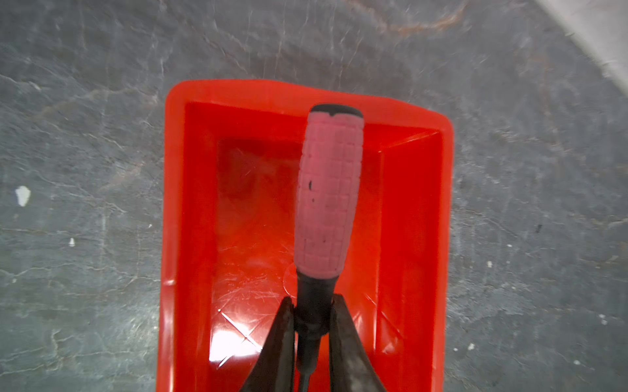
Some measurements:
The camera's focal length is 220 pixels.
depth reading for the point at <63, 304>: 13 cm
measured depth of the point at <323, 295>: 8 cm
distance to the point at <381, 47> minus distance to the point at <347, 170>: 10 cm
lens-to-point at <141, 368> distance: 14 cm
